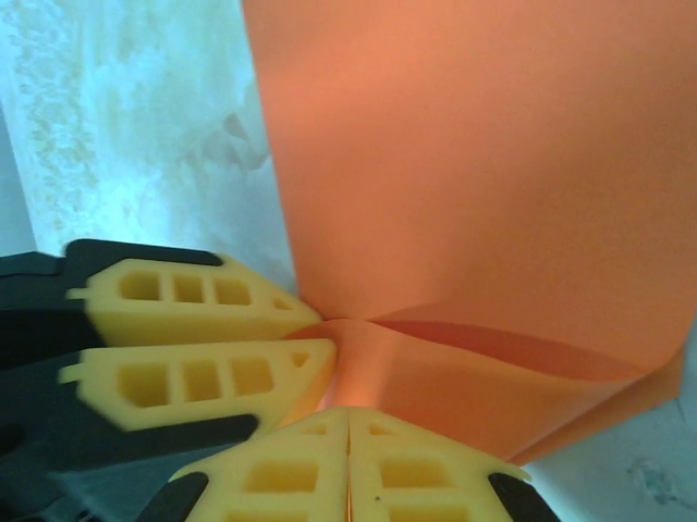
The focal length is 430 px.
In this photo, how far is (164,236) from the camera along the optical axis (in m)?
0.204

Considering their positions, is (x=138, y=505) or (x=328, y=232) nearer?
(x=138, y=505)

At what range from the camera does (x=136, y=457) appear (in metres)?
0.073

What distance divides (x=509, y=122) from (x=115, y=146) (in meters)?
0.220

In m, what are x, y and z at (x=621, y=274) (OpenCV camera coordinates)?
(0.044, 0.001, 0.068)

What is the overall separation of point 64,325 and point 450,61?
9.4 centimetres

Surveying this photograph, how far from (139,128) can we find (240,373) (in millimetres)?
155

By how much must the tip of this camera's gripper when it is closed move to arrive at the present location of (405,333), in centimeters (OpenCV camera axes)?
(1.3, -1.9, 0.9)

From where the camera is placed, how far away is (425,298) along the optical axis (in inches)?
3.80

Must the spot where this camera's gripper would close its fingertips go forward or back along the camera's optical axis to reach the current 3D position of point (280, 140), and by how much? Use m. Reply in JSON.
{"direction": "forward", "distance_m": 0.032}

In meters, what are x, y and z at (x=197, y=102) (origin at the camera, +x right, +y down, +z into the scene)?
(-0.056, -0.060, 0.156)

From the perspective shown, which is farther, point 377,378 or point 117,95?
point 117,95

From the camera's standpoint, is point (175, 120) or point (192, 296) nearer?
point (192, 296)

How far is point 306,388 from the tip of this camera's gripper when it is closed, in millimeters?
14

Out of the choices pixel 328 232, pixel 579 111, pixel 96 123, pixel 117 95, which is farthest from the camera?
pixel 96 123

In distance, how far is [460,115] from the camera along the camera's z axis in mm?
83

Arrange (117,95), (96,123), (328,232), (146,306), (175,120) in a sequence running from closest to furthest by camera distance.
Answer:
(146,306) → (328,232) → (175,120) → (117,95) → (96,123)

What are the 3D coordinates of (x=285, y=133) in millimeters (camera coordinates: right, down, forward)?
(-18, -38, 123)

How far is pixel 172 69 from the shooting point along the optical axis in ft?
0.542

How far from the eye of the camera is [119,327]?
93 mm

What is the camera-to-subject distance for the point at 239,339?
107mm

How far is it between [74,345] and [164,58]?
0.127 metres

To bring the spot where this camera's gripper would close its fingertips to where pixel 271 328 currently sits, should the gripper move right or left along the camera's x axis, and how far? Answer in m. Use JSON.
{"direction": "left", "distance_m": 0.021}

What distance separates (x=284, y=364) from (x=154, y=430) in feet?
0.107

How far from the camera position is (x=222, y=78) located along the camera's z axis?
0.141 metres

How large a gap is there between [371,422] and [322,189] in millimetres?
62

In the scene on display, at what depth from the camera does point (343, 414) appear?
0.084 metres
